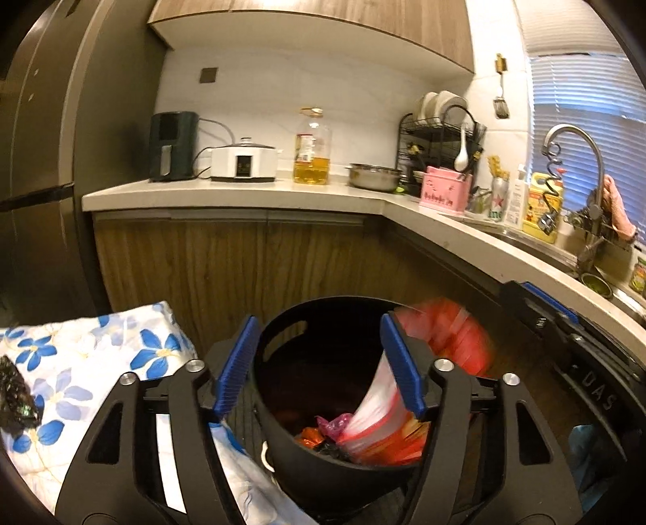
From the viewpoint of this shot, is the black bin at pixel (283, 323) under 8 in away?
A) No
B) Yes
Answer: A
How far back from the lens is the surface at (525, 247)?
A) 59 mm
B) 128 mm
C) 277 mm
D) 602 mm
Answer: D
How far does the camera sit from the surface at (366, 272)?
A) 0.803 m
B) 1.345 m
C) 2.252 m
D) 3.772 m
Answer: A
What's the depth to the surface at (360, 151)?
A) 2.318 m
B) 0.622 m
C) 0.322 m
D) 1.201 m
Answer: D
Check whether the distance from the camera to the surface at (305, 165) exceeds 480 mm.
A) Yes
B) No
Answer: A
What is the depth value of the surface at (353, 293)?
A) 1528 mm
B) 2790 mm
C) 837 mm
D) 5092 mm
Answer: C
